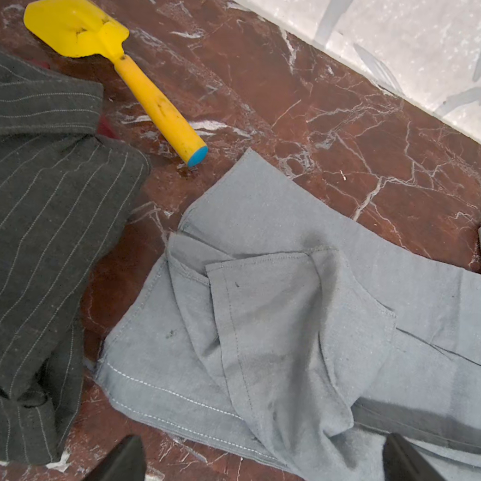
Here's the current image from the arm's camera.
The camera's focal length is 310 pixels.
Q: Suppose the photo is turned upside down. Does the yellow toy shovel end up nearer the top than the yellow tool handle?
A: no
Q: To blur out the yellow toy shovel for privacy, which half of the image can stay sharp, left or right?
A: right
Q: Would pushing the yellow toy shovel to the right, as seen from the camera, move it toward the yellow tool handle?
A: yes
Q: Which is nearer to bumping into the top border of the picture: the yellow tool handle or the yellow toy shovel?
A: the yellow toy shovel
